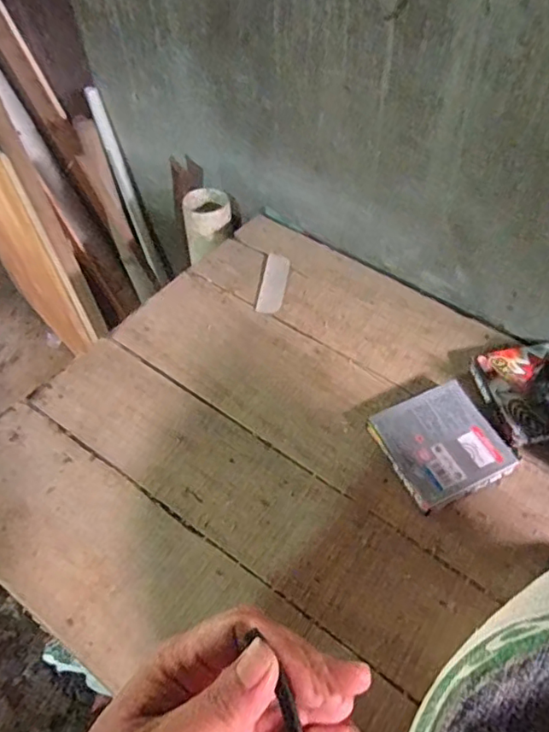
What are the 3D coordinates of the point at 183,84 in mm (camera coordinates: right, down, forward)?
(-154, -474, 945)

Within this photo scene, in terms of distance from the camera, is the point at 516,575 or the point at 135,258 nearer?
the point at 516,575

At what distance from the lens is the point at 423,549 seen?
2.132ft

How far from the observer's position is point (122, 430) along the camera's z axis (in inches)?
29.45

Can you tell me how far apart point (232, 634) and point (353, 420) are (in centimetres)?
52.5

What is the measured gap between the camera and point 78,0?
3.164 feet

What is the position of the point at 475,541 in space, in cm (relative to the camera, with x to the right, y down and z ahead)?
(23.8, 20.6, 66.3)

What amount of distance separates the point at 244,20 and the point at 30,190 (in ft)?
1.712

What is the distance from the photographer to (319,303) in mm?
888

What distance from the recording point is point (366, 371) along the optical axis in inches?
31.73

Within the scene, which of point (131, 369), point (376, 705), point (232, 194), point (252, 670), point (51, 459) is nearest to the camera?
point (252, 670)

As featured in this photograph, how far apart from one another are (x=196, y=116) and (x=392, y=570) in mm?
796

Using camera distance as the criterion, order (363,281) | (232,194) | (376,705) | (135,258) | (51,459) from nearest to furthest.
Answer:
(376,705)
(51,459)
(363,281)
(232,194)
(135,258)

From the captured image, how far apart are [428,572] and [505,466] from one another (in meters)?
0.165

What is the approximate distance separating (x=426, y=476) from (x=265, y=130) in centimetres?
58.4

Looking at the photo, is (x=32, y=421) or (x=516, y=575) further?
(x=32, y=421)

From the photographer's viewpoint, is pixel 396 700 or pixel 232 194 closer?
pixel 396 700

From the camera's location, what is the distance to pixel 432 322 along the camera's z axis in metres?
0.875

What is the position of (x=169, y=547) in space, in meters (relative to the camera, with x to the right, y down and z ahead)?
(-0.121, 0.210, 0.653)

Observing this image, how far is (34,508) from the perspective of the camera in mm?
678

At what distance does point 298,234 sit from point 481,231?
328 millimetres

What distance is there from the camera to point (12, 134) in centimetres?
94.5

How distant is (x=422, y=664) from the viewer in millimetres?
578
